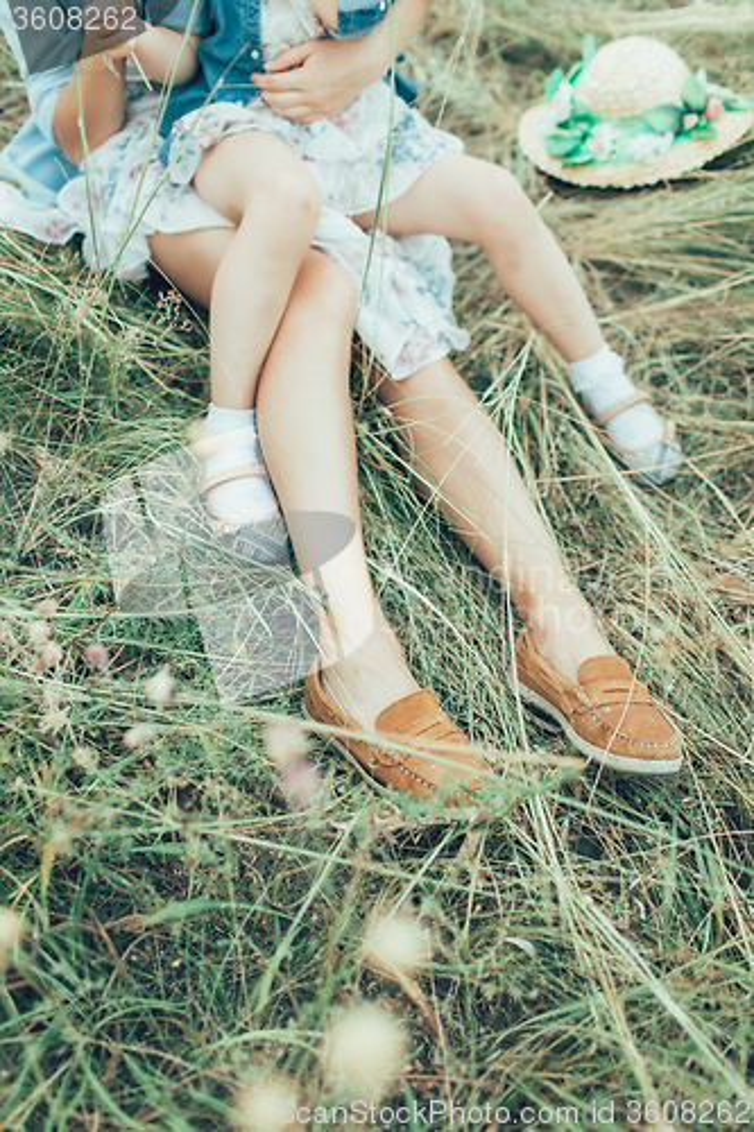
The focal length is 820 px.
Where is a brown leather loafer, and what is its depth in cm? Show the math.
Pixel: (406, 732)
Edge pixels: (306, 698), (481, 779)
Apparent span = √((481 − 306)² + (779 − 698)²) = 193 px
Real span ≈ 22.0 cm
Distance = focal length × real span / apparent span = 820 × 22.0 / 193 = 93.5 cm
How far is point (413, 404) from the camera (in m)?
1.150
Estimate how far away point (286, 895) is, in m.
0.869
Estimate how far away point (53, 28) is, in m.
1.022
